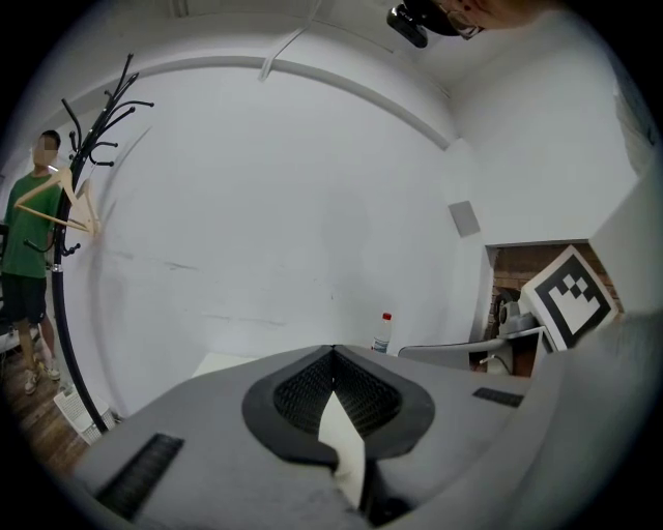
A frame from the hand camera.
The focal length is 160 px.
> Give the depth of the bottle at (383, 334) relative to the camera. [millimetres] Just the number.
566
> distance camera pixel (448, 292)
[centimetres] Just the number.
85.4
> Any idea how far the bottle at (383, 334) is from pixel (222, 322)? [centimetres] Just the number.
61.1
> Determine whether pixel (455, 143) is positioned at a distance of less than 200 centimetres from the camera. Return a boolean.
true
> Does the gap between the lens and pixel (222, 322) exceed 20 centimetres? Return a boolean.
true
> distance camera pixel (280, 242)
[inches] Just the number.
21.7
